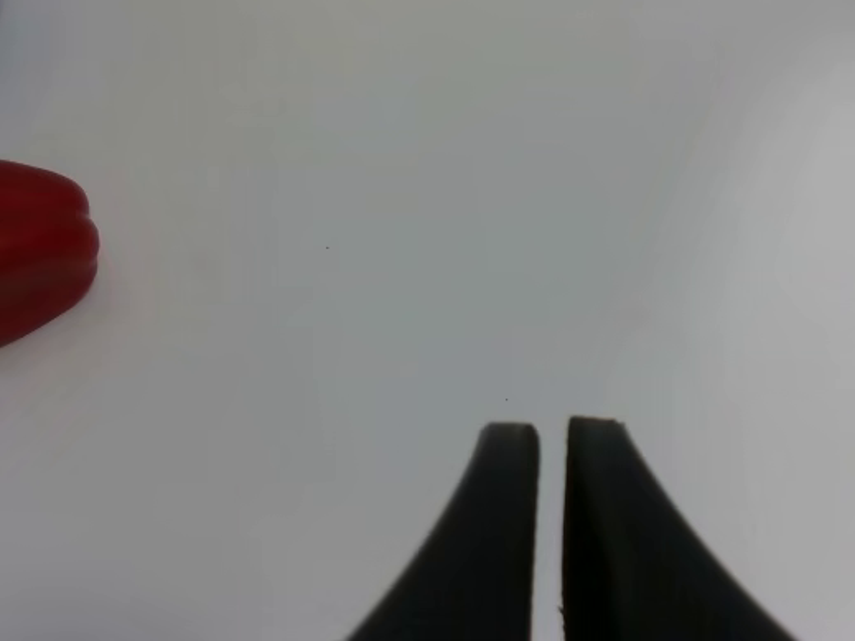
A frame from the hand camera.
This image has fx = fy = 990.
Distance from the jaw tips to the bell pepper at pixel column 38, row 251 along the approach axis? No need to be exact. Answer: 0.30 m or so.
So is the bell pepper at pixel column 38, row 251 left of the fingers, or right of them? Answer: Going by the photo, left.
